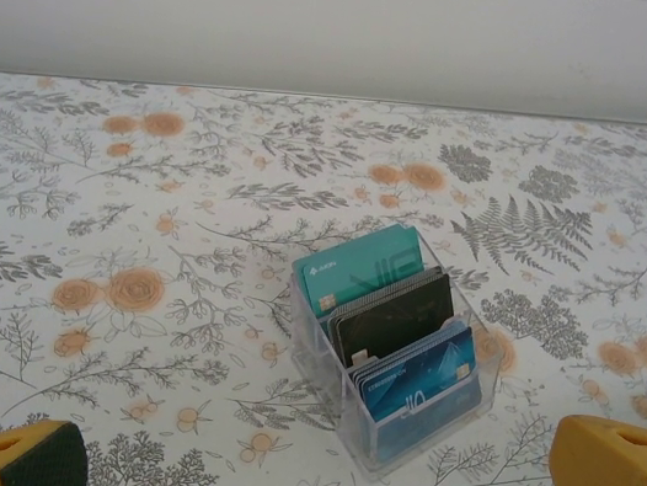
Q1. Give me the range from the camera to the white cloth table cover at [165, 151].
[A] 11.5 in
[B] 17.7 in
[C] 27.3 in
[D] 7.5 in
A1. [B] 17.7 in

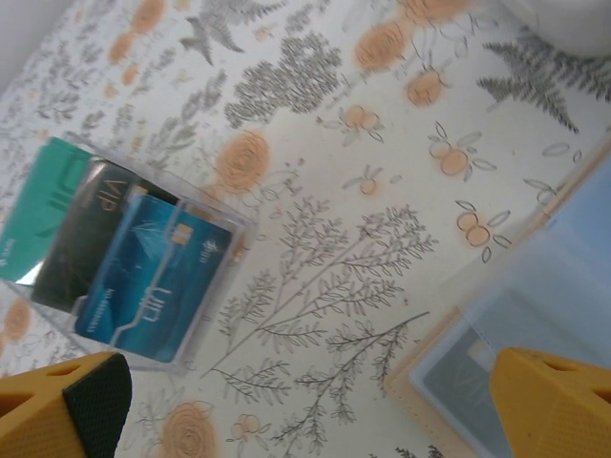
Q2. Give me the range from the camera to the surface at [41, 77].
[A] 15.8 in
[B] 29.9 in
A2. [A] 15.8 in

